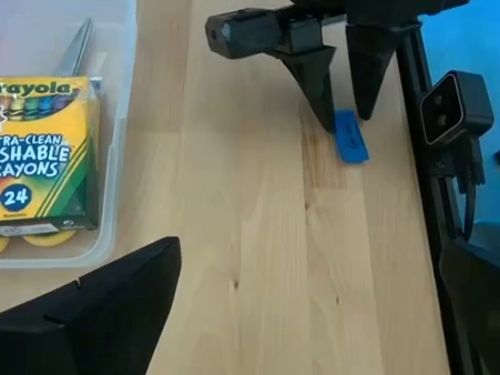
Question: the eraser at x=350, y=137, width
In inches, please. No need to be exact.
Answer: Measured across, the eraser at x=350, y=137 comes to 1 in.

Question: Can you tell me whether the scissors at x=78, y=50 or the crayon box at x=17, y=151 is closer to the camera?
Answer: Of the crayon box at x=17, y=151 and the scissors at x=78, y=50, the one nearer the lens is the crayon box.

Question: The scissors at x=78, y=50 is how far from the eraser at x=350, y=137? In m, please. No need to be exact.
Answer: distance from the eraser at x=350, y=137 to the scissors at x=78, y=50 is roughly 0.23 m

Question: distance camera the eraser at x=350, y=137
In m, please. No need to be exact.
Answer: The distance from the camera to the eraser at x=350, y=137 is 0.29 m.

